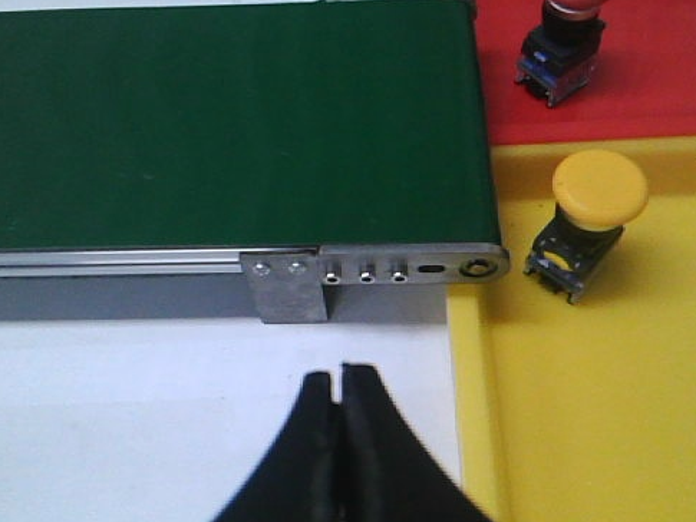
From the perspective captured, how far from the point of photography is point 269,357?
1.145 ft

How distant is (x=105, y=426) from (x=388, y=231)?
0.536ft

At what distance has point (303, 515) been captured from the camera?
74 millimetres

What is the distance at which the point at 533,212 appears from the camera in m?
0.382

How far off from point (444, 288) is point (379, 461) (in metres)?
0.283

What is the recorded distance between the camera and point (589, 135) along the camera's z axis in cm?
36.9

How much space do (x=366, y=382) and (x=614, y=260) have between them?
291 millimetres

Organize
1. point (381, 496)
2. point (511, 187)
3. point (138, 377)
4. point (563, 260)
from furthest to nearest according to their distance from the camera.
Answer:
point (511, 187), point (138, 377), point (563, 260), point (381, 496)

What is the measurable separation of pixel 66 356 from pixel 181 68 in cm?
15.4

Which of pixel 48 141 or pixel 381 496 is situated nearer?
pixel 381 496

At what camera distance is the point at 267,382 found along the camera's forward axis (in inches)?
13.52

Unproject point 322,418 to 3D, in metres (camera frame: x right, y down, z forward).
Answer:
(-0.003, 0.021, 0.095)

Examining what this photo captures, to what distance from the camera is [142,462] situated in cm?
32.7

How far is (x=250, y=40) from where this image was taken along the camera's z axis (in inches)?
13.98

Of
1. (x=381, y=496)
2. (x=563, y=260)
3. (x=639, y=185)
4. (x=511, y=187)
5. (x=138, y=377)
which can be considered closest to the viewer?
(x=381, y=496)

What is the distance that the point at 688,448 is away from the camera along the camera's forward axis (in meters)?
0.317

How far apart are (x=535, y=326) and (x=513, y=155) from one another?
0.089 m

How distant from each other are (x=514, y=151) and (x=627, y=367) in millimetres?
119

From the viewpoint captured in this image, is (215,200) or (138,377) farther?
(138,377)

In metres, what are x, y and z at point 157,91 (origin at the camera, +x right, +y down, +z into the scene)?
(-0.093, -0.083, 0.341)

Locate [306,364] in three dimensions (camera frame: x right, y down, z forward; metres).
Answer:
(-0.020, 0.051, 0.347)

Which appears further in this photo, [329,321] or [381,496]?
[329,321]

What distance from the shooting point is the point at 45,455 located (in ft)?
1.083
